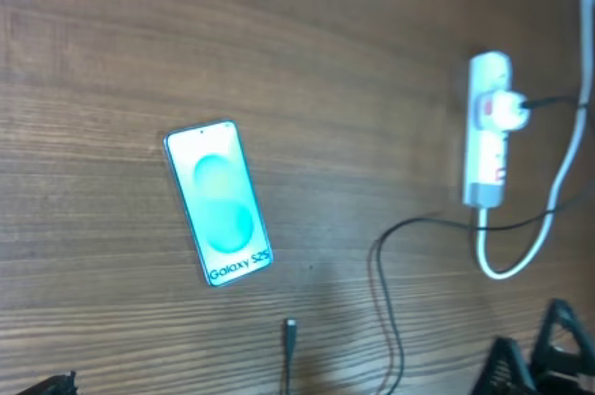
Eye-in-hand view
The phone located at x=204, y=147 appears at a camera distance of 398 millimetres.
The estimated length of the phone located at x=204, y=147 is 143 millimetres.
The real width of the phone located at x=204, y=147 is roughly 69 millimetres.
